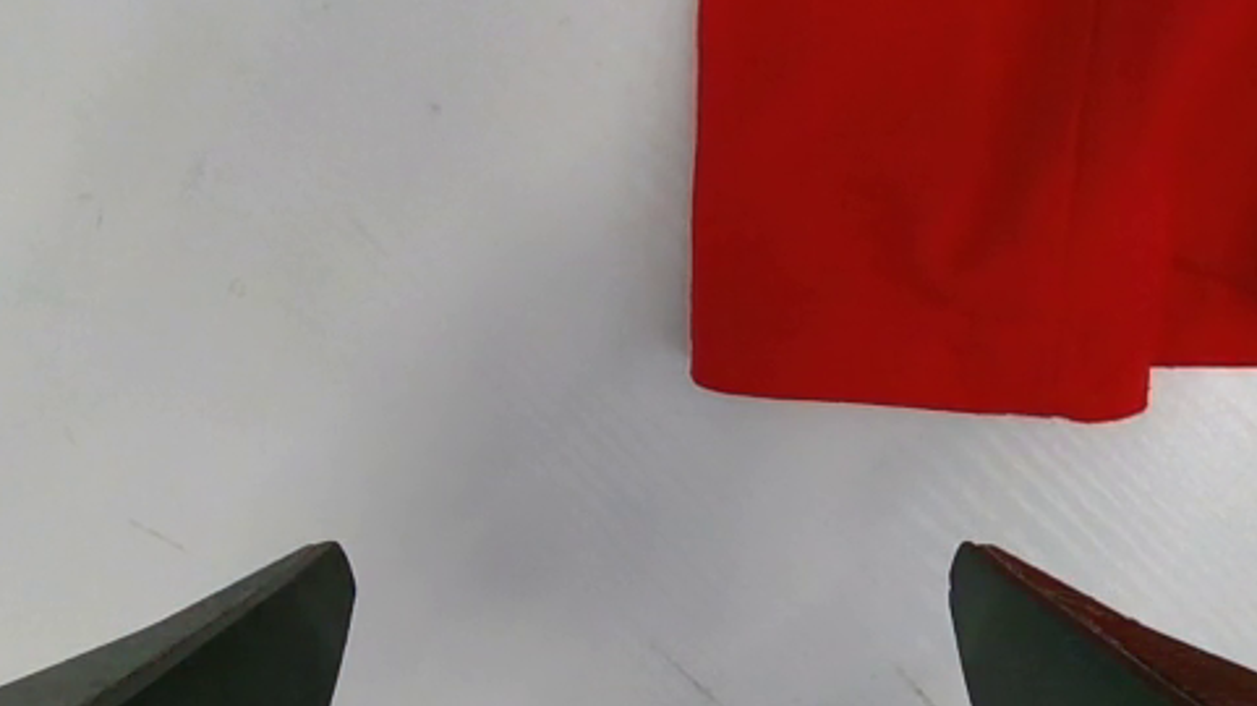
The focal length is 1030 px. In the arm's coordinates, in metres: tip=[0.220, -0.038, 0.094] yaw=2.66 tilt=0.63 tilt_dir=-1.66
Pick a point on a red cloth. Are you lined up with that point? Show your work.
Red cloth: pixel (1083, 95)
Going straight down, the gripper lands at: (753, 412)
Offset right in the image: about 0.061 m
Offset up in the image: about 0.066 m
Image right, in the arm's axes = (cos(yaw), sin(yaw)) = (cos(2.66), sin(2.66)) = (-0.886, 0.463)
Image up, in the arm's axes = (-sin(yaw), cos(yaw)) = (-0.463, -0.886)
Move = offset right * image right + offset up * image up = 0.061 * (-0.886, 0.463) + 0.066 * (-0.463, -0.886) = (-0.085, -0.030) m
New position = tip + move = (0.220, -0.038) + (-0.085, -0.030) = (0.135, -0.068) m
Distance to move = sqrt((-0.085)^2 + (-0.030)^2) = 0.090 m
Lined up (within 0.02 m)? 0.090 >= 0.02, so no
